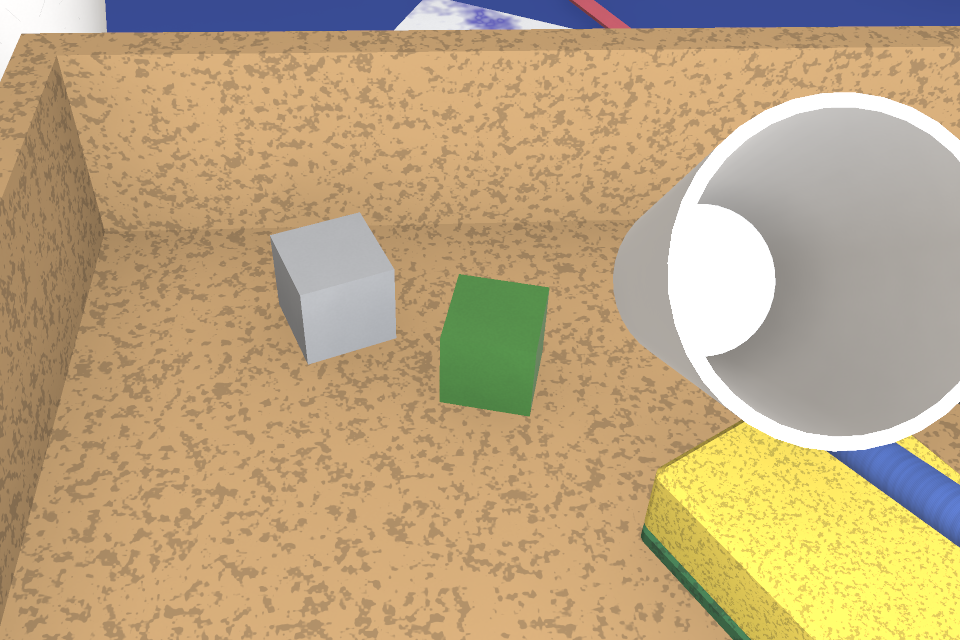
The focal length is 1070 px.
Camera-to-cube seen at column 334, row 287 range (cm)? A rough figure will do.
33 cm

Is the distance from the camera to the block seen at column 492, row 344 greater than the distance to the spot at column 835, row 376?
yes

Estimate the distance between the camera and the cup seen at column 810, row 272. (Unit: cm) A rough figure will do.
29 cm

